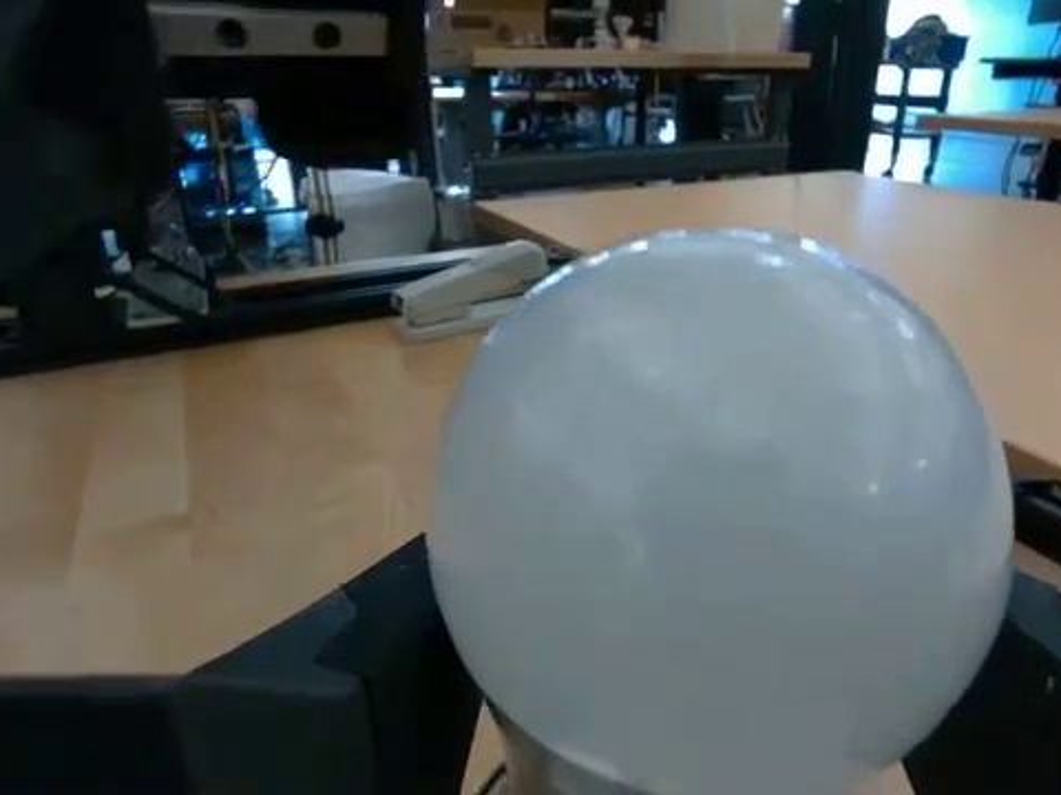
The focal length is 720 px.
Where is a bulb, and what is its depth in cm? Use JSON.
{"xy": [719, 539], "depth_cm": 6.0}
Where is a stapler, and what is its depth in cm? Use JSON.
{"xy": [454, 301], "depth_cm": 52.0}
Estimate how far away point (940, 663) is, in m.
0.064
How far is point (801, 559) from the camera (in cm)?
6.0
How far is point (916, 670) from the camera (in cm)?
6.3
